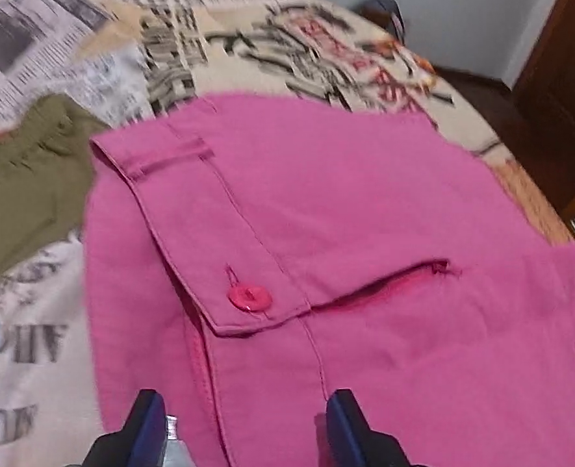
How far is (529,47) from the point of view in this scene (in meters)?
1.787

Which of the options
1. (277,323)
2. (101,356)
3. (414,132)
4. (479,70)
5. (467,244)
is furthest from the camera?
(479,70)

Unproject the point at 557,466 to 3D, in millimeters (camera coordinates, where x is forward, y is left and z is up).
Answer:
(136, -136, -103)

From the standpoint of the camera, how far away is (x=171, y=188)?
185 millimetres

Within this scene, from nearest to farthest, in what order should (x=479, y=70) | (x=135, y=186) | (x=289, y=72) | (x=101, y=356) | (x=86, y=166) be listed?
1. (x=101, y=356)
2. (x=135, y=186)
3. (x=86, y=166)
4. (x=289, y=72)
5. (x=479, y=70)

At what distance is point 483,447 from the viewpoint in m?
0.135

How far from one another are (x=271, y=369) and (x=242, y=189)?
0.306 ft

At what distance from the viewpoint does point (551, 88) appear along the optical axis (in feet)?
5.666

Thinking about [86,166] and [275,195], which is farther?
[86,166]

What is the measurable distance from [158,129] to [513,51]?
2.418 meters

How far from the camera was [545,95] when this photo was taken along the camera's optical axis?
177.2cm

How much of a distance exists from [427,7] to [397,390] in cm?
188.7

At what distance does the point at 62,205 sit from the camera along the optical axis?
0.838 ft

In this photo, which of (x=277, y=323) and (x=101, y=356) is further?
(x=277, y=323)

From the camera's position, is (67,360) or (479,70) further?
(479,70)

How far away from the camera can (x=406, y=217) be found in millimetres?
224

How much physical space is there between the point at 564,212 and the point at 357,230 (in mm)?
1422

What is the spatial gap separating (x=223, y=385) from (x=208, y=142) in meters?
0.138

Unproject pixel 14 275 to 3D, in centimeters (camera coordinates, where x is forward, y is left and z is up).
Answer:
(19.5, 16.0, -1.9)

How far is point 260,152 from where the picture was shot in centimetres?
22.3

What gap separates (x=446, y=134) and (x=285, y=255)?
29.5cm

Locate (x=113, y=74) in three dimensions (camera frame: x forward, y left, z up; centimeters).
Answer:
(38.2, 18.1, 18.0)

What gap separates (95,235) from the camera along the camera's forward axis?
0.162 meters
